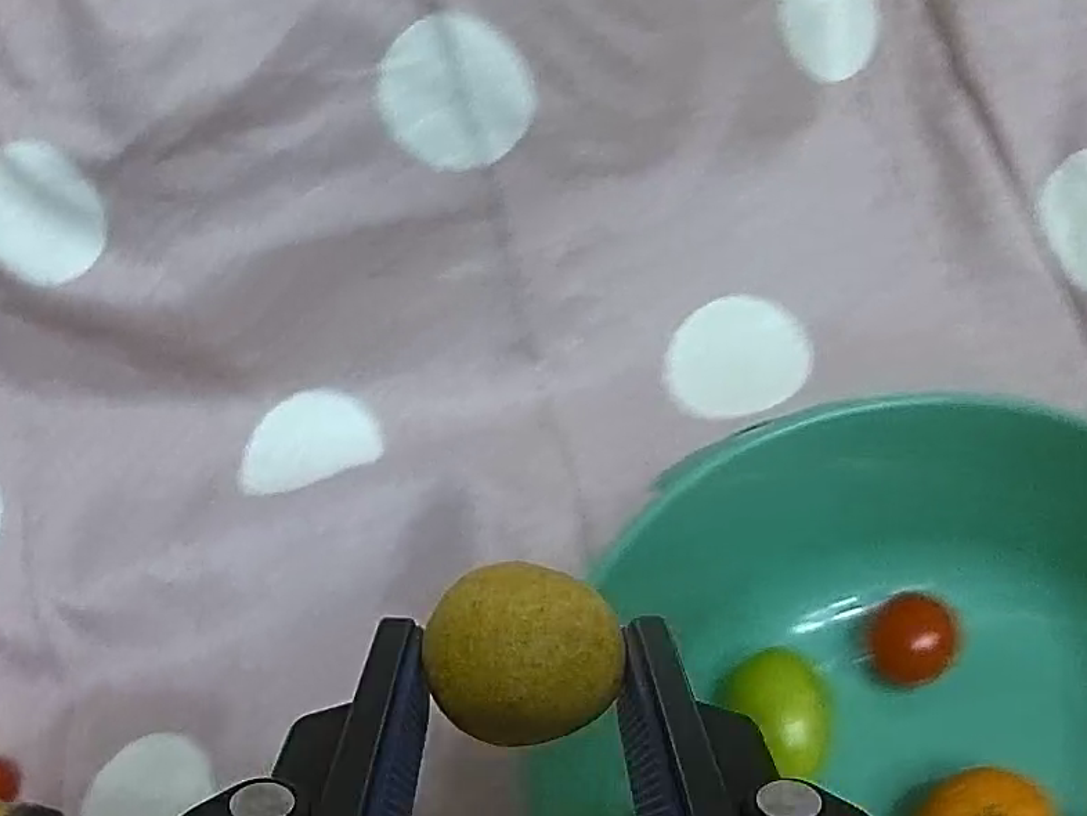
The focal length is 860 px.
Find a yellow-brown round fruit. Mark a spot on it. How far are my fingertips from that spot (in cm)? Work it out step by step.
Where the fingertips would meet: at (533, 658), depth ≈ 12.9 cm
Yellow-brown round fruit: at (524, 652), depth ≈ 10.9 cm
Forward = object depth − fingertip depth = 10.9 − 12.9 = -2.0 cm
Right of the fingertips ≈ -0.1 cm
Down from the fingertips ≈ -0.7 cm
Distance = √(forward² + right² + down²) = √((-2.0)² + (-0.1)² + (-0.7)²) = 2.1 cm
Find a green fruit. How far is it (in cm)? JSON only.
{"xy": [787, 700], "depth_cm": 22.7}
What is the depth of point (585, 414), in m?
0.39
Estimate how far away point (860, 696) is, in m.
0.25
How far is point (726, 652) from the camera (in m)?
0.26
